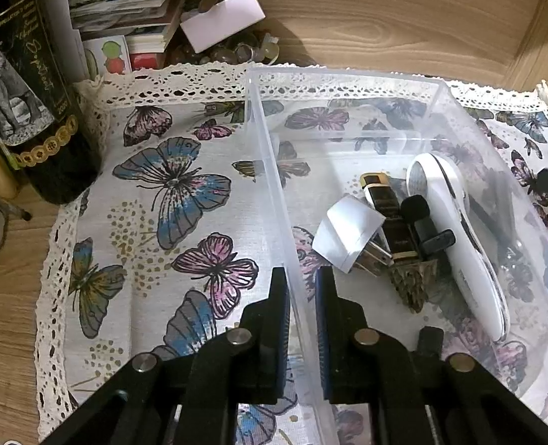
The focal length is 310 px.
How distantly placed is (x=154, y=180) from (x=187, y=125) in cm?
6.2

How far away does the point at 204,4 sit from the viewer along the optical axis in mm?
203

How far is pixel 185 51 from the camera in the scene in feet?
0.80

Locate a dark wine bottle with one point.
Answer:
(12, 74)

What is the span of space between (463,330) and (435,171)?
0.12 metres

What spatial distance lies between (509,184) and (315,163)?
0.498 feet

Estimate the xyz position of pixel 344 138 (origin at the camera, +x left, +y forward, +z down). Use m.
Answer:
(-0.060, 0.255, -0.072)

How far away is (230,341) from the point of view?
8.0 cm

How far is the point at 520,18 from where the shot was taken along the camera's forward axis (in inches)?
11.15

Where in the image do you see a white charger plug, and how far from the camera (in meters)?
[348,231], 0.167 meters

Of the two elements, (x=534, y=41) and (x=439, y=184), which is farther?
(x=534, y=41)

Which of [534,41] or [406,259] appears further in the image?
[534,41]

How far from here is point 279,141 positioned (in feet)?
0.82

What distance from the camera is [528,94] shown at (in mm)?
326

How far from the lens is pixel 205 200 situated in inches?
8.59

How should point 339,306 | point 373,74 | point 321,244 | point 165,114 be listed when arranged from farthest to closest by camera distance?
1. point 165,114
2. point 373,74
3. point 321,244
4. point 339,306

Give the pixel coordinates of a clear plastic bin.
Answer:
(354,85)

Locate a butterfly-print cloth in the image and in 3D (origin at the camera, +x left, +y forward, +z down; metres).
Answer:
[183,186], at (0.068, 0.224, -0.026)

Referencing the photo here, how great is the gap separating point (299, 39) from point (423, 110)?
0.615 feet

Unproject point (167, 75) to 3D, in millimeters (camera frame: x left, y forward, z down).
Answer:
(94, 232, -123)

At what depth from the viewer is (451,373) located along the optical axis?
0.06 meters
